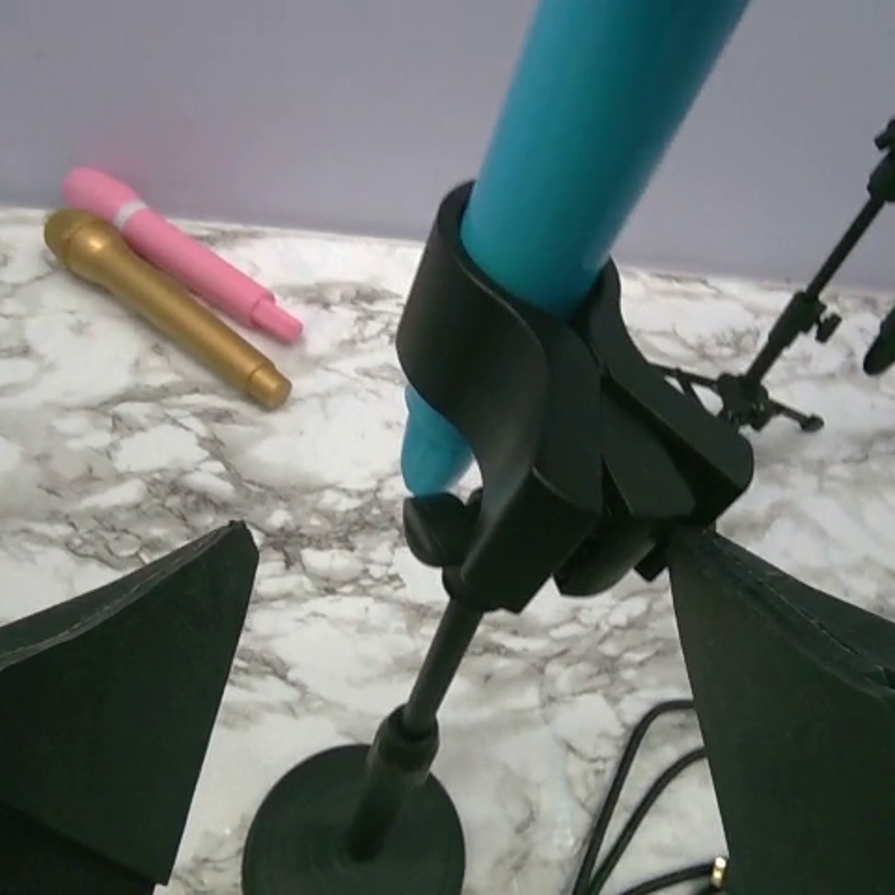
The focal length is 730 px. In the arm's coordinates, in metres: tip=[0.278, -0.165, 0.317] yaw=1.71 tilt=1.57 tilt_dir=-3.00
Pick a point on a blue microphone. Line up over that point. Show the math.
Blue microphone: pixel (610, 75)
Where the gripper would land: (466, 548)
Offset right in the picture ≈ 0.009 m
Offset up in the picture ≈ 0.047 m
Picture right, in the arm's axes = (cos(yaw), sin(yaw)) = (cos(1.71), sin(1.71)) = (-0.139, 0.990)
Picture up, in the arm's axes = (-sin(yaw), cos(yaw)) = (-0.990, -0.139)
Move = offset right × picture right + offset up × picture up = 0.009 × (-0.139, 0.990) + 0.047 × (-0.990, -0.139) = (-0.048, 0.002) m
Goal = tip + move = (0.278, -0.165) + (-0.048, 0.002) = (0.230, -0.163) m
Distance to move = √((-0.048)² + 0.002²) = 0.048 m
Lined up already (within 0.02 m)? 0.048 ≥ 0.02, so no
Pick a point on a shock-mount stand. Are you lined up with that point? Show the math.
Shock-mount stand: pixel (597, 457)
Where the gripper would land: (466, 548)
Offset right in the picture ≈ 0.020 m
Offset up in the picture ≈ 0.005 m
Picture right, in the arm's axes = (cos(yaw), sin(yaw)) = (cos(1.71), sin(1.71)) = (-0.139, 0.990)
Picture up, in the arm's axes = (-sin(yaw), cos(yaw)) = (-0.990, -0.139)
Move = offset right × picture right + offset up × picture up = 0.020 × (-0.139, 0.990) + 0.005 × (-0.990, -0.139) = (-0.008, 0.019) m
Goal = tip + move = (0.278, -0.165) + (-0.008, 0.019) = (0.270, -0.146) m
Distance to move = √((-0.008)² + 0.019²) = 0.021 m
Lined up (within 0.02 m)? 0.021 ≥ 0.02, so no
